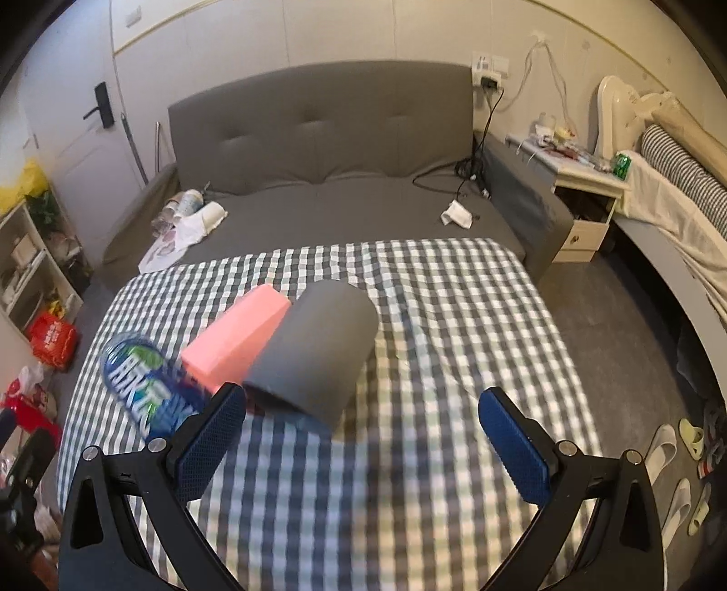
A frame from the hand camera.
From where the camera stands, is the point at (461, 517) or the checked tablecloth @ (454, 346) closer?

The point at (461, 517)

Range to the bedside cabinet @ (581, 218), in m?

0.928 metres

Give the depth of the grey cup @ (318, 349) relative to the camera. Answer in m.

0.174 metres

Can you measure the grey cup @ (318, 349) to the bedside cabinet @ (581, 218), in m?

1.319 metres

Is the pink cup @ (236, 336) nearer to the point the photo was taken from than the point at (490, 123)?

Yes

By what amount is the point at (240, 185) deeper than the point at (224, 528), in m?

0.795 metres

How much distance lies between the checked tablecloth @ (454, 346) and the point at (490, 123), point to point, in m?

1.143 metres

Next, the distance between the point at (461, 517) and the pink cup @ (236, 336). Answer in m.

0.212 metres

